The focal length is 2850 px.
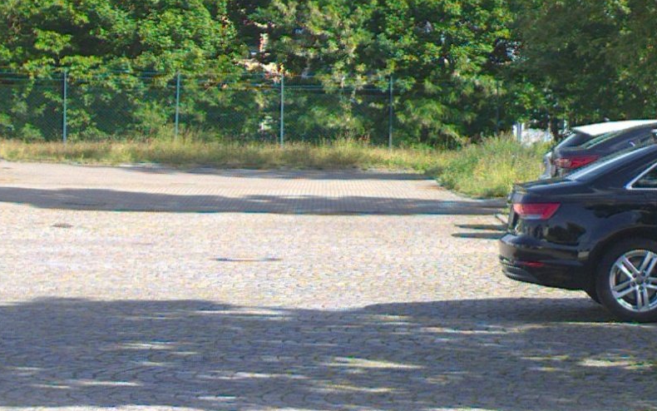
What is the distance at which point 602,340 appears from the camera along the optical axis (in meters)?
19.9

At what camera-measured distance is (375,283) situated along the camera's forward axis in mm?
26548

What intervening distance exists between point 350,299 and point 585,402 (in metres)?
8.88

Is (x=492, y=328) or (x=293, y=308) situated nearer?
(x=492, y=328)

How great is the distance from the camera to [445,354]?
1876 centimetres

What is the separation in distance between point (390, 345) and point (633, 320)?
9.27 ft

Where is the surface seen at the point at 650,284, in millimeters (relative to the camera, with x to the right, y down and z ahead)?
(2468, 606, 21770)

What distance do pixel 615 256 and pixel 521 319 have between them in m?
0.87

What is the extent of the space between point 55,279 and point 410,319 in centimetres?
620

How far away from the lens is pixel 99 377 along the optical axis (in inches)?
660

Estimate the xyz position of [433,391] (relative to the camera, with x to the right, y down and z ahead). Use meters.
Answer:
(0.60, 1.04, 16.13)

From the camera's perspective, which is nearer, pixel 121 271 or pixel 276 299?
pixel 276 299

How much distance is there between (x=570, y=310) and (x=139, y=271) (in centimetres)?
639

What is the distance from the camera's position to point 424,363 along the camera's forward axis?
18.1 m

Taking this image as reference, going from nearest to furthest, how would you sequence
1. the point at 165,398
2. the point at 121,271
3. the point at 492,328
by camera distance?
the point at 165,398 < the point at 492,328 < the point at 121,271

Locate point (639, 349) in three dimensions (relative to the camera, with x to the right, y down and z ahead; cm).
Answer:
(210, 96, 1922)

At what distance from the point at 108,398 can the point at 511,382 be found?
2.57 m

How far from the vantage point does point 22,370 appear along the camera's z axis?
685 inches

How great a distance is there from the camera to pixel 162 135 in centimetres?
7570

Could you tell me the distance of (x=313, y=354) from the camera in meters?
18.7

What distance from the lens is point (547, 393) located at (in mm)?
16092

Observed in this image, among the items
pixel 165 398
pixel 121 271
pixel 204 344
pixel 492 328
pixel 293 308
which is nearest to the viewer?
pixel 165 398
